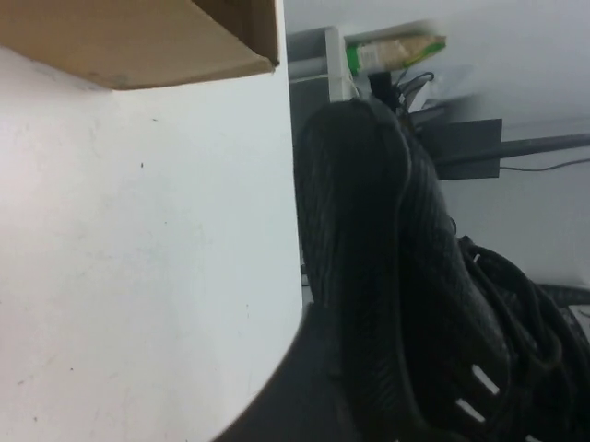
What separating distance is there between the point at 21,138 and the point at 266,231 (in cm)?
39.4

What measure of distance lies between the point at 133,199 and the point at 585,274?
229.3 centimetres

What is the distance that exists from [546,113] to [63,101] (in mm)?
2078

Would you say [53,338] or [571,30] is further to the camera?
[571,30]

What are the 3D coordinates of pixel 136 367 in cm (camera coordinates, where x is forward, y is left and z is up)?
(41.0, 11.3, -9.8)

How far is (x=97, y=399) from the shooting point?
0.365 metres

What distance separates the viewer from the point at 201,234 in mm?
523

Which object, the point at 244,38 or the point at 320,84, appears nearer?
the point at 244,38

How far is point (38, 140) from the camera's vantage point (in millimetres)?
333

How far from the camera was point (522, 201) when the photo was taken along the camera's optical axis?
2.369 metres

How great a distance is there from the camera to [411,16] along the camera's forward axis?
1227 millimetres

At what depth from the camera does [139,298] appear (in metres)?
0.419

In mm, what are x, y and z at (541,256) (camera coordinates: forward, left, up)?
(2343, -1039, -95)

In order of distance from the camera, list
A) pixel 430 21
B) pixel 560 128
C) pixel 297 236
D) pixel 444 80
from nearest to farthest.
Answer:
pixel 297 236
pixel 430 21
pixel 444 80
pixel 560 128

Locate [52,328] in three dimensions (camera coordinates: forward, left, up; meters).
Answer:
(0.331, 0.140, -0.056)

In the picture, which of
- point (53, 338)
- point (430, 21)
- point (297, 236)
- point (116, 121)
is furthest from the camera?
point (430, 21)

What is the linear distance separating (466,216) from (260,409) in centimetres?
248.3

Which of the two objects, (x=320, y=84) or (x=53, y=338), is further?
(x=320, y=84)

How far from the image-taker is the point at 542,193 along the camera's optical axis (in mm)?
2347

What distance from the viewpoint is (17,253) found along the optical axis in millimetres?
311

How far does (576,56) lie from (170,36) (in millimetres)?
1559

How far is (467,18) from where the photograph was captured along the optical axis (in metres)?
1.280

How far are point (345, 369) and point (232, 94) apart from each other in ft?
1.852
